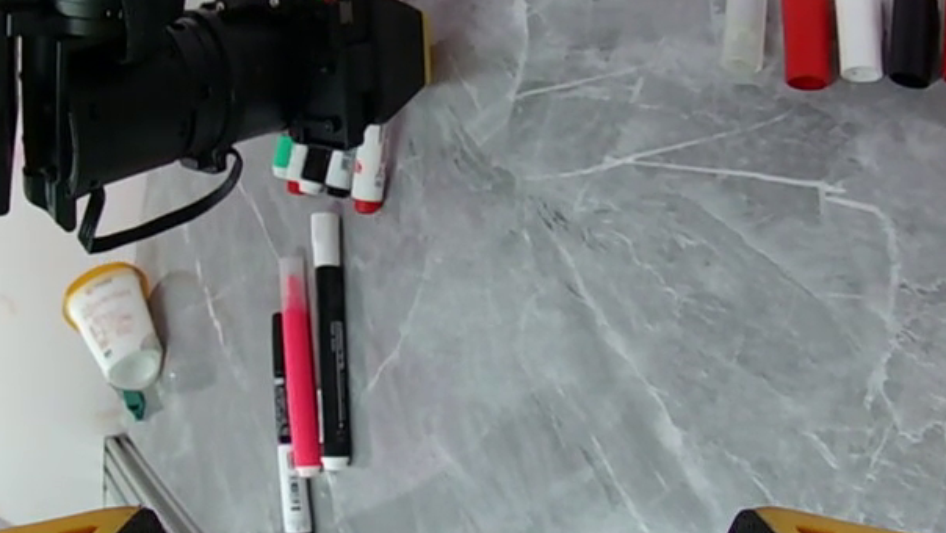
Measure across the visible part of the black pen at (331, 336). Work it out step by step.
Actual span: about 14.4 cm
Edges: (326, 212), (337, 469)
Apparent span = sqrt((337 - 326)^2 + (469 - 212)^2) = 257 px
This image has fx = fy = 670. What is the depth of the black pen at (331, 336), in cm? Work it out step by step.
Distance from the camera = focal length * actual span / apparent span = 670 * 14.4 / 257 = 37.5 cm
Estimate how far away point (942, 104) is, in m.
0.154
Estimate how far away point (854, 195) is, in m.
0.176
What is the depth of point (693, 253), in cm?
21.9
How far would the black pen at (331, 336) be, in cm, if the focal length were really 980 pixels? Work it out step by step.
Distance from the camera = focal length * actual span / apparent span = 980 * 14.4 / 257 = 54.9 cm
